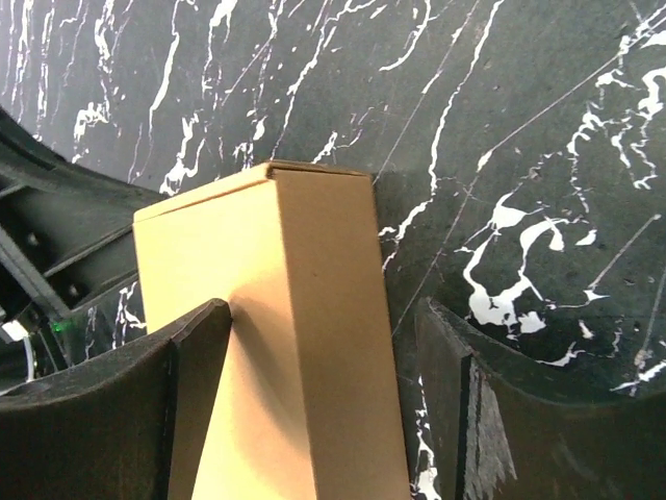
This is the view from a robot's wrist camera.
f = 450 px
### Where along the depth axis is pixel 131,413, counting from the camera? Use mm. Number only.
80

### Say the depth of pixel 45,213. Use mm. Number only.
205

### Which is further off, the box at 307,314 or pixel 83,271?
pixel 83,271

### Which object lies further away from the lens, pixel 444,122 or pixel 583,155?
pixel 444,122

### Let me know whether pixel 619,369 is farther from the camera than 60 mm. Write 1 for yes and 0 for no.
1

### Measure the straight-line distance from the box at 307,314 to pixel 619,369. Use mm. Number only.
91

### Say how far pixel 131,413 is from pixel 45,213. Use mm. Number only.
163

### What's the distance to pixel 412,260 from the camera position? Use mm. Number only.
165

